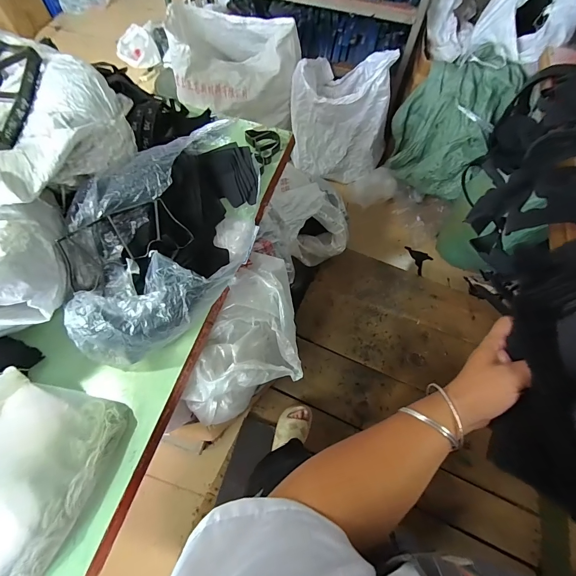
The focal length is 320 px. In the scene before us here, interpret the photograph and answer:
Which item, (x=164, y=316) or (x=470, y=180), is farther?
(x=470, y=180)

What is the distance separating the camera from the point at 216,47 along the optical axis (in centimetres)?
161.8

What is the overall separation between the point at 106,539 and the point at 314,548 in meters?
0.584

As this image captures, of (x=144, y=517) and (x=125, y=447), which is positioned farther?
(x=144, y=517)

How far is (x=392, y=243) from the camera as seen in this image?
1750 mm

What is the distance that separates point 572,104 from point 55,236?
104.3cm

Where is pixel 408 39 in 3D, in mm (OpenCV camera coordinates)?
(534, -1098, 1429)

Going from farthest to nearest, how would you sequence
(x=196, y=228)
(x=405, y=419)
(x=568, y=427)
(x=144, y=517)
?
(x=144, y=517)
(x=196, y=228)
(x=405, y=419)
(x=568, y=427)

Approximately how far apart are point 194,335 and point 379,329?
0.918 meters

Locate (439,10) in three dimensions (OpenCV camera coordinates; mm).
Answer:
(641, -1178, 1371)

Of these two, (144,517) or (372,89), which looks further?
(372,89)

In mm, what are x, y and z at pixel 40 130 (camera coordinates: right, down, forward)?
(-496, -315, 648)

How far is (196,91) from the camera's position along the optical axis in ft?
4.994

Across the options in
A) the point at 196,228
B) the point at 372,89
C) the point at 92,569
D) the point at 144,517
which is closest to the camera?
the point at 92,569

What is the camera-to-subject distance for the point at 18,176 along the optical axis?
620 mm

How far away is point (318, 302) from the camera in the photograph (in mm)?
1471

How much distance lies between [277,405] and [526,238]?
111.7 cm

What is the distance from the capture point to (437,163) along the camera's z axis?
58.68 inches

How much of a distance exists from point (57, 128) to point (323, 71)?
1351mm

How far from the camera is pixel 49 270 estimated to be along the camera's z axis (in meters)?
0.619

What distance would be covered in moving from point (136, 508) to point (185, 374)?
82.8 cm

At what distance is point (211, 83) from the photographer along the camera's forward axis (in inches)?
59.72

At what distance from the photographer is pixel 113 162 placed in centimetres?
75.7
